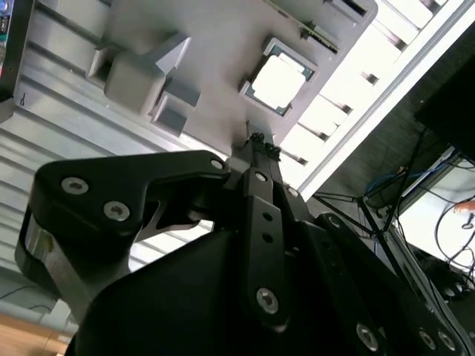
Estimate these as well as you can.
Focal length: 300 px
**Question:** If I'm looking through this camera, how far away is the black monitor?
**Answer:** 106.1 centimetres.

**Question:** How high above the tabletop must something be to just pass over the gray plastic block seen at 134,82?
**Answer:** 14.3 centimetres.

